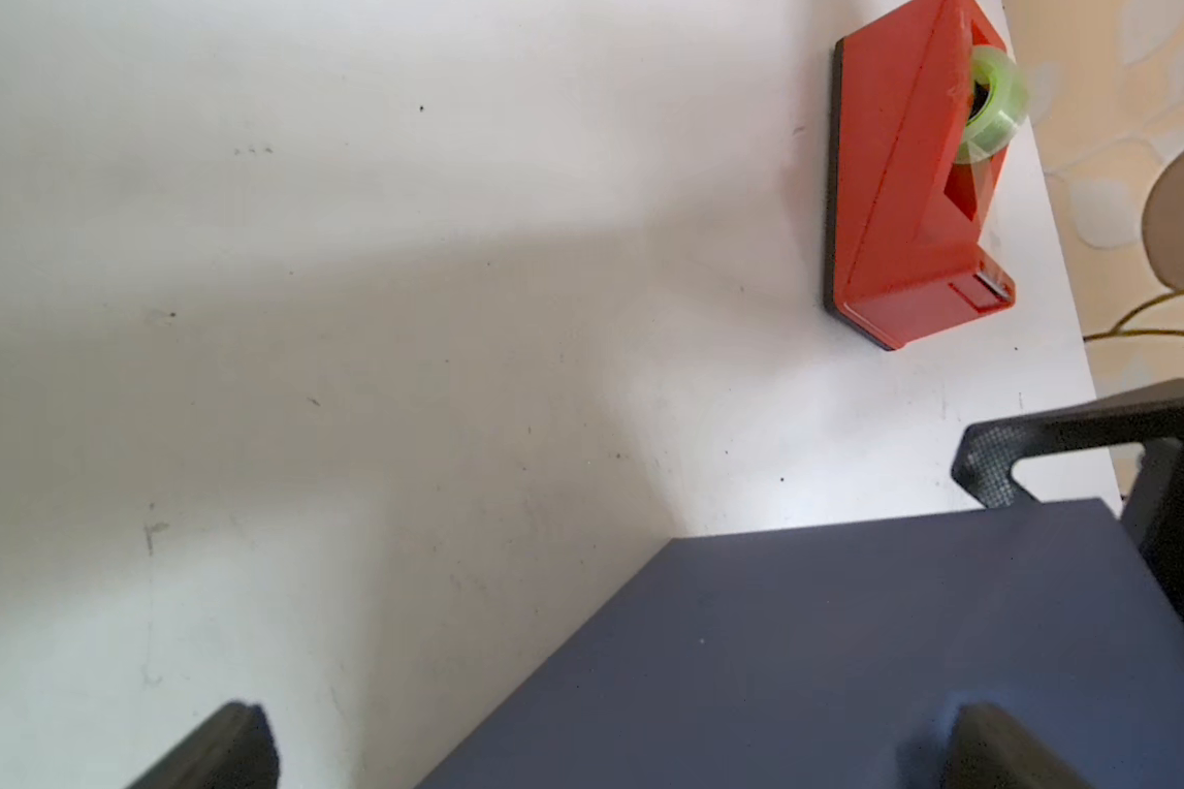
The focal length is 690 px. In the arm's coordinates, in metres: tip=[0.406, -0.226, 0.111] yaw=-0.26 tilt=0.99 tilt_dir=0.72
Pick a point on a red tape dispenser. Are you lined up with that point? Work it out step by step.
Red tape dispenser: pixel (900, 183)
Where the gripper would land if lowered straight down: (338, 680)
Offset right in the picture ≈ 0.218 m
Offset up in the picture ≈ 0.184 m
Picture right, in the arm's axes = (cos(yaw), sin(yaw)) = (cos(-0.26), sin(-0.26)) = (0.966, -0.257)
Picture up, in the arm's axes = (-sin(yaw), cos(yaw)) = (0.257, 0.966)
Move = offset right × picture right + offset up × picture up = 0.218 × (0.966, -0.257) + 0.184 × (0.257, 0.966) = (0.258, 0.122) m
Target = tip + move = (0.406, -0.226) + (0.258, 0.122) = (0.664, -0.104) m
Distance to move = √(0.258² + 0.122²) = 0.285 m
Lined up (within 0.02 m)? 0.285 ≥ 0.02, so no
